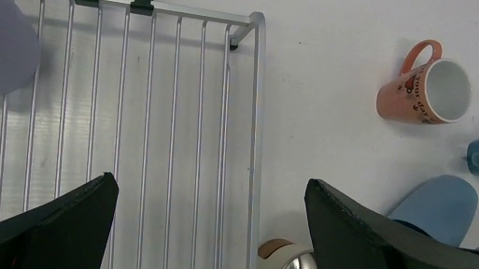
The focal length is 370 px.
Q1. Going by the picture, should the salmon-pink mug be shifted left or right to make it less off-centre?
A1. left

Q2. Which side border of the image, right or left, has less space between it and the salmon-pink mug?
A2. right

